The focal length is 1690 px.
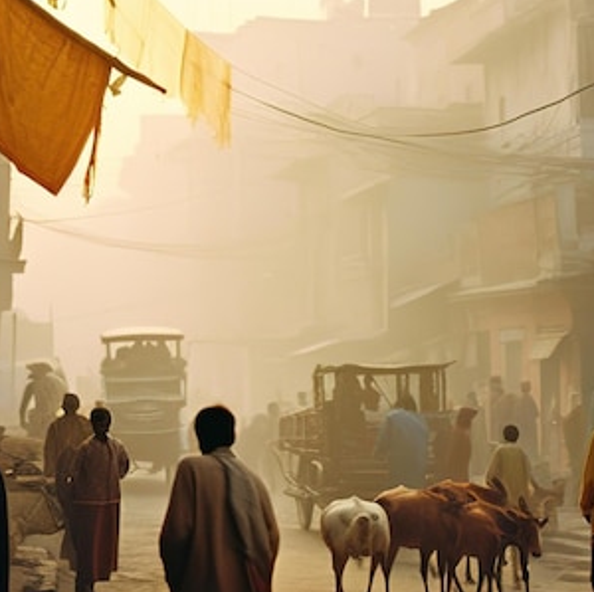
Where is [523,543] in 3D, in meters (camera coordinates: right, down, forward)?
(2.01, 2.20, 15.03)

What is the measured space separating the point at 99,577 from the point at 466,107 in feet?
111

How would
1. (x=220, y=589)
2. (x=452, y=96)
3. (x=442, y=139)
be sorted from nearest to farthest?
(x=220, y=589), (x=442, y=139), (x=452, y=96)

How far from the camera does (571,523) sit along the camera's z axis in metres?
22.7

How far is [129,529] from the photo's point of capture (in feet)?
78.1

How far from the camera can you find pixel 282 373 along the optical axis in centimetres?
5967

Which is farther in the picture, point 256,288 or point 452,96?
point 256,288

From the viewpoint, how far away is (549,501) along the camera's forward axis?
18594 millimetres

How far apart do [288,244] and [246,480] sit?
58916 millimetres

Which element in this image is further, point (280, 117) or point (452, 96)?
point (280, 117)

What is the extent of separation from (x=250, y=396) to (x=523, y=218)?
28.8 metres

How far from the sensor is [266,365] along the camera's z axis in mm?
61229

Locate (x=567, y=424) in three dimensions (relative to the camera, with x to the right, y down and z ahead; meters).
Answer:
(4.52, 2.15, 28.19)

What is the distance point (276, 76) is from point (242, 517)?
70.6m

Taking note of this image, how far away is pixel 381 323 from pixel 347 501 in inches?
1251

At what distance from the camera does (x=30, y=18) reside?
1089 centimetres

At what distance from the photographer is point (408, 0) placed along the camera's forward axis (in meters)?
77.3

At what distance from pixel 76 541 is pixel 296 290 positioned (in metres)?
48.6

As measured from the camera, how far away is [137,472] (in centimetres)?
3353

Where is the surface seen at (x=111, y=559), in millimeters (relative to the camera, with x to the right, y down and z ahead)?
(-1739, 2479, 16186)

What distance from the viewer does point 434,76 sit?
56.3 m

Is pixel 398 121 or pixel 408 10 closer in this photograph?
pixel 398 121

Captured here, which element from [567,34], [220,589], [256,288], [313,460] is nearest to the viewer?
[220,589]
